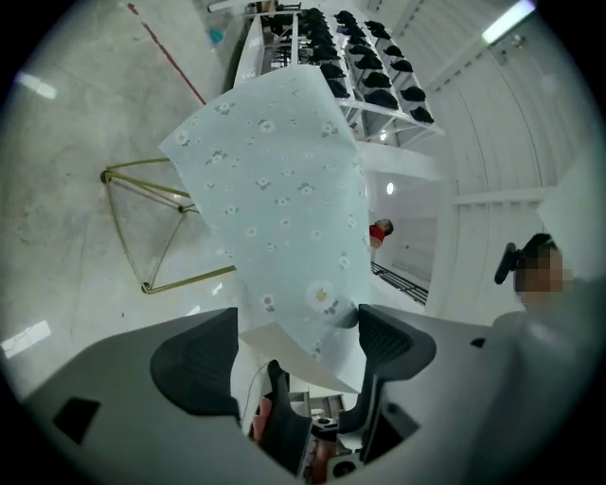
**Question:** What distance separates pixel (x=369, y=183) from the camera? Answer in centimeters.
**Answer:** 779.8cm

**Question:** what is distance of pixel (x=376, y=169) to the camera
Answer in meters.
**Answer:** 1.470m

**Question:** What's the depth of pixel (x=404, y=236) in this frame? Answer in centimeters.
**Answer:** 649.2cm

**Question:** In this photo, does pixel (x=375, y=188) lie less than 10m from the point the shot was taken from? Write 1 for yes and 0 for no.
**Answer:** 1

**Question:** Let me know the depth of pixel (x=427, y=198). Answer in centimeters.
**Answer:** 484.1cm

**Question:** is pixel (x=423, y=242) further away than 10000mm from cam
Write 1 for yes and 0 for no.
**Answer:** 0

